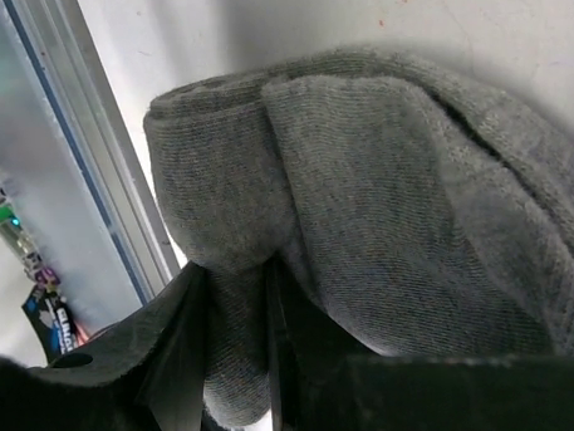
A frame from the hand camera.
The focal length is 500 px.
range the surface at x=246, y=357 to the surface at x=520, y=231	8.0 centimeters.
closest between the surface at x=39, y=147 and the surface at x=195, y=123	The surface at x=195, y=123.
depth to the surface at x=526, y=78	8.4 centimeters.
less depth (the surface at x=520, y=231 vs the surface at x=246, y=357)	The surface at x=520, y=231.
the surface at x=374, y=261 camera depth	11.9 centimeters.
